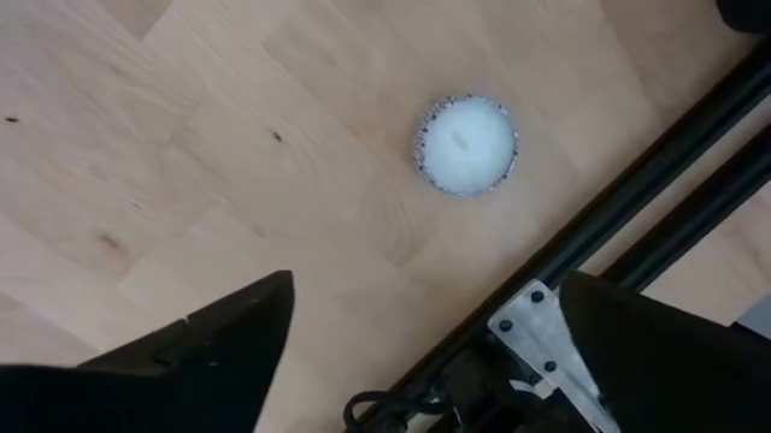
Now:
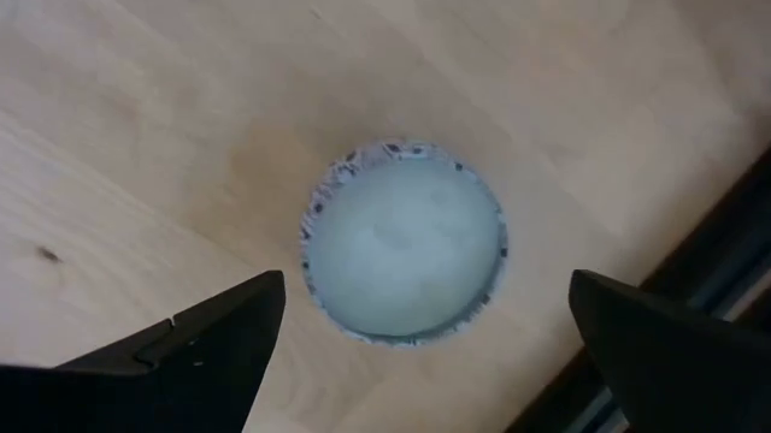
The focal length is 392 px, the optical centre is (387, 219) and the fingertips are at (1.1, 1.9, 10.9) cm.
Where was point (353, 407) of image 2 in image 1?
[423, 246]
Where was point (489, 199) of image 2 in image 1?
[511, 124]
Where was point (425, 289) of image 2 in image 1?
[475, 168]
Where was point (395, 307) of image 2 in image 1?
[460, 176]
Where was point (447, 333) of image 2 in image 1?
[484, 193]
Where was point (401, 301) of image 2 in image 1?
[463, 173]
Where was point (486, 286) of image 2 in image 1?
[505, 171]
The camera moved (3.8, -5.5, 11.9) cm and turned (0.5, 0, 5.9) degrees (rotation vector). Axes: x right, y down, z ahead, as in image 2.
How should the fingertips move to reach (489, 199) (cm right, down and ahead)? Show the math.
Match in image 1: (511, 124)
Lens distortion: small
Corrected for the turn = (511, 124) rotated by (-0.5, 0, -5.9) degrees = (501, 115)
Disparity in y = 115 - 199 = -84 px
Pixels from centre = 115 - 219 = -104 px
Depth = (focal length · move down - pixels from centre · move ahead) / disparity = (392 · (-5.5) - (-104) · 11.9) / (-84) = (-2156 - (-1237.6)) / (-84) = -918.4 / (-84) = 10.9 cm
Right of the camera = (x - centre x) · depth / focal length = (489 - 387) · 10.9 / 392 = 2.8 cm
Down from the camera = (y - centre y) · depth / focal length = (199 - 219) · 10.9 / 392 = -0.6 cm
From the fingertips = (right, down, depth) - fingertips = (2.8, -0.6, 10.9) - (1.1, 1.9, 10.9) = (1.7, -2.5, 0.0) cm
Between the fingers? no
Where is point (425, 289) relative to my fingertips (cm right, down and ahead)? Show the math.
Match in image 1: (475, 168)
Lens distortion: small
Corrected for the turn = (475, 168) rotated by (-0.5, 0, -5.9) degrees = (469, 163)
Disparity in y = 163 - 289 = -126 px
Pixels from centre = 163 - 219 = -56 px
Depth = (focal length · move down - pixels from centre · move ahead) / disparity = (392 · (-5.5) - (-56) · 11.9) / (-126) = (-2156 - (-666.4)) / (-126) = -1489.6 / (-126) = 11.8 cm
Right of the camera = (x - centre x) · depth / focal length = (425 - 387) · 11.8 / 392 = 1.1 cm
Down from the camera = (y - centre y) · depth / focal length = (289 - 219) · 11.8 / 392 = 2.1 cm
From the fingertips = (right, down, depth) - fingertips = (1.1, 2.1, 11.8) - (1.1, 1.9, 10.9) = (0.0, 0.2, 0.9) cm
Between the fingers? maybe
